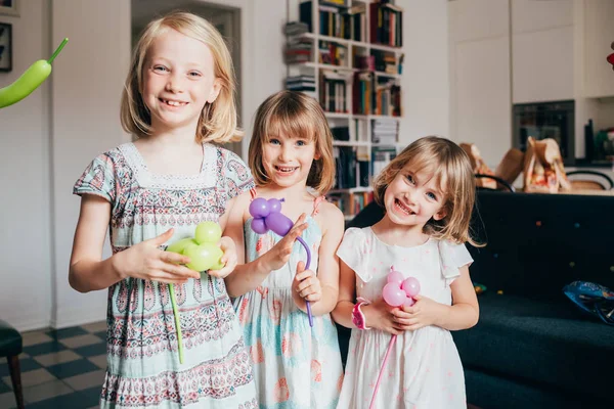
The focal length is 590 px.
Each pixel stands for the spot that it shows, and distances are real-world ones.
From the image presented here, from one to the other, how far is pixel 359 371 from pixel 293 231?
0.54 meters

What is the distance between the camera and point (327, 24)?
509cm

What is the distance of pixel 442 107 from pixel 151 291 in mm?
5990

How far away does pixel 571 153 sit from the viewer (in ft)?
20.5

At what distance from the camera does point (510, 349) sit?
208cm

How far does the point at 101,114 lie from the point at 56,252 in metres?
0.96

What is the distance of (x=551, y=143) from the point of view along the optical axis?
9.90 ft

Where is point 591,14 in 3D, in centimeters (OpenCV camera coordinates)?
(296, -197, 611)

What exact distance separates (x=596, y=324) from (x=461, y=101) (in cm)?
542

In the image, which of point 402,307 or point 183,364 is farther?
point 402,307

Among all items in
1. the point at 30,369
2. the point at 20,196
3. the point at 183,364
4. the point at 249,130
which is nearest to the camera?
the point at 183,364

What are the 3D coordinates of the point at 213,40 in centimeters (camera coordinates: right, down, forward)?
(-18, -32, 113)

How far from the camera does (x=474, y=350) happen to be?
2.17 m

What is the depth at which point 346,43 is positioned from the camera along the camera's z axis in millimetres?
5227

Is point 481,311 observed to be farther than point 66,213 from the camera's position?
No

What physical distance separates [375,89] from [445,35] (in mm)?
1750

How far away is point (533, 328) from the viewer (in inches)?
80.9

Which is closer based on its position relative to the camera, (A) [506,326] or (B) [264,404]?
(B) [264,404]

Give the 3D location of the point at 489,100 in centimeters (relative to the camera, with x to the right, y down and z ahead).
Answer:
(215, -122, 691)

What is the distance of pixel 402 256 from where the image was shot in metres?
1.47

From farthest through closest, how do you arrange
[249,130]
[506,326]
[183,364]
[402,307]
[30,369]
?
[249,130] > [30,369] > [506,326] > [402,307] > [183,364]

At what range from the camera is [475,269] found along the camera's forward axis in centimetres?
276

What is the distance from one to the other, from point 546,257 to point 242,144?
2.71 m
